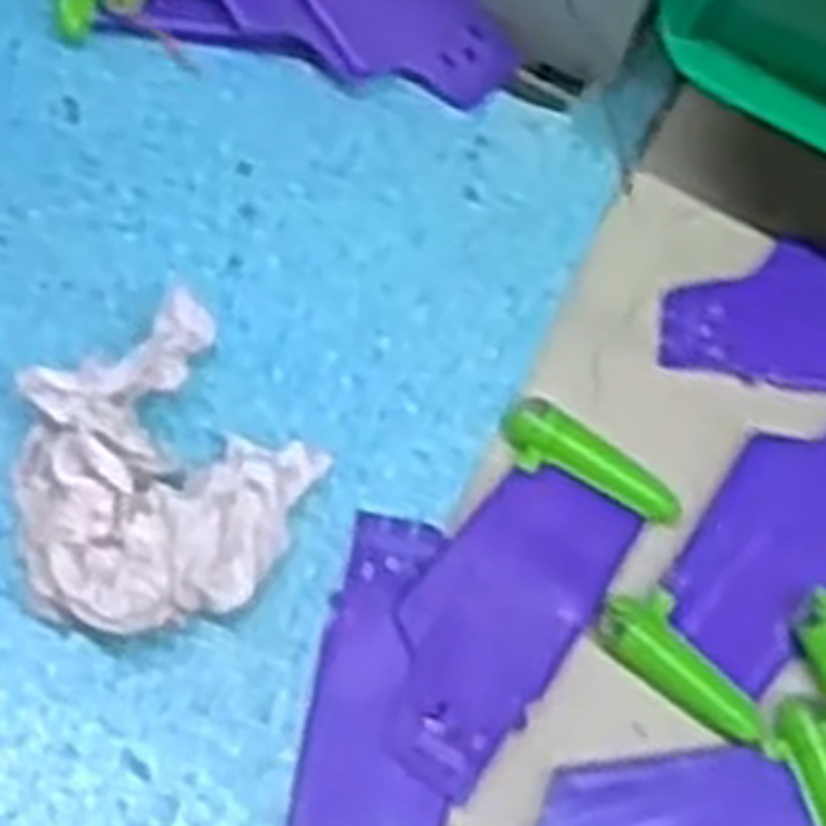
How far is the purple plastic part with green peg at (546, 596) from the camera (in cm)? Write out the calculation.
Edge pixels: (619, 449), (390, 749)
Actual size ≈ 8.7 cm
Apparent size = √((619 − 390)² + (749 − 449)²) = 377 px
Focal length ≈ 1950 px
Distance = focal length × actual size / apparent size = 1950 × 8.7 / 377 = 45.0 cm
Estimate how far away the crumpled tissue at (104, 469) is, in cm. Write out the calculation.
Edge pixels: (172, 287), (169, 627)
Actual size ≈ 7.8 cm
Apparent size = √((172 − 169)² + (627 − 287)²) = 340 px
Distance = focal length × actual size / apparent size = 1950 × 7.8 / 340 = 44.7 cm
